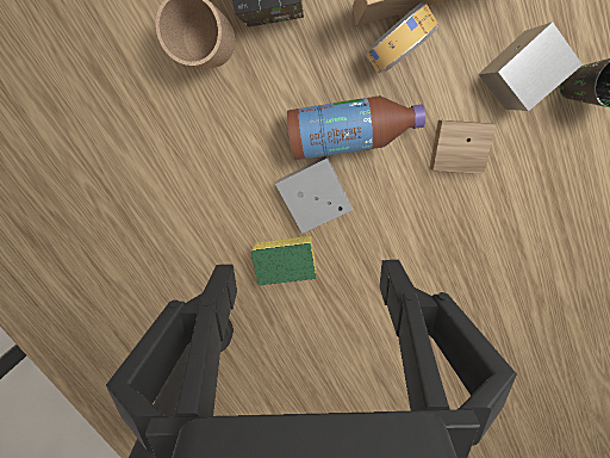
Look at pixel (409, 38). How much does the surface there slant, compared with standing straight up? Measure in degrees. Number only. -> 88
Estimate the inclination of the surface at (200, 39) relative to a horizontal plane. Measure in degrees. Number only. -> 0
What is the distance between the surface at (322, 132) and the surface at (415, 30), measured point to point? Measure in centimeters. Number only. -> 15.2
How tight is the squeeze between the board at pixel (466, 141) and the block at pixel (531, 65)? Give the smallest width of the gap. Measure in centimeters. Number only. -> 2.6
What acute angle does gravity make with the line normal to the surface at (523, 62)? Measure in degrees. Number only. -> 0
